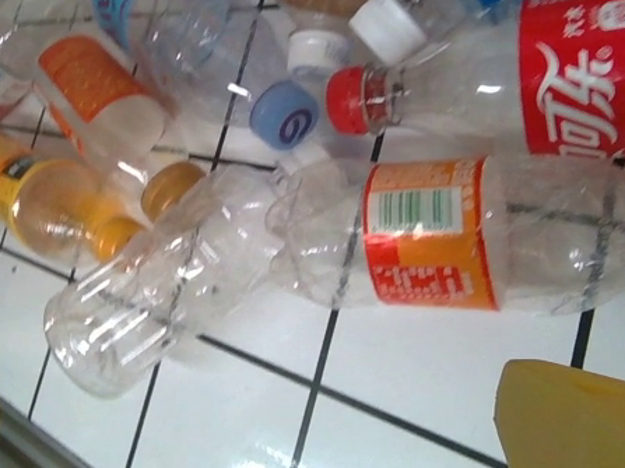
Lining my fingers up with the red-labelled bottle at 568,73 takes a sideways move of 4.1 inches to the right.
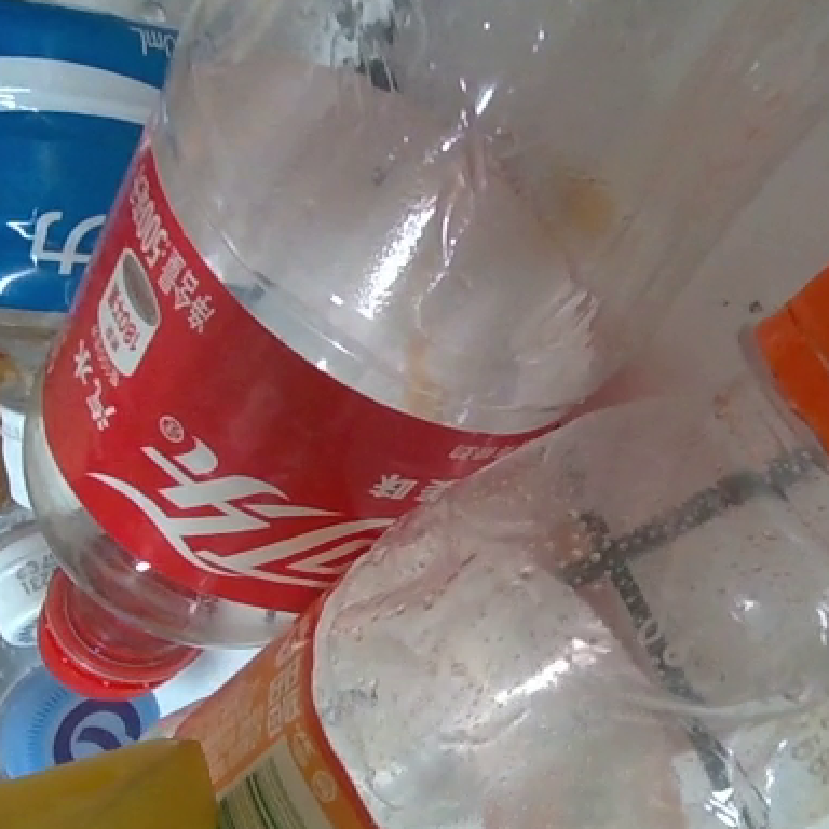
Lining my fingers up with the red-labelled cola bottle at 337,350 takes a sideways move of 0.9 inches to the left.
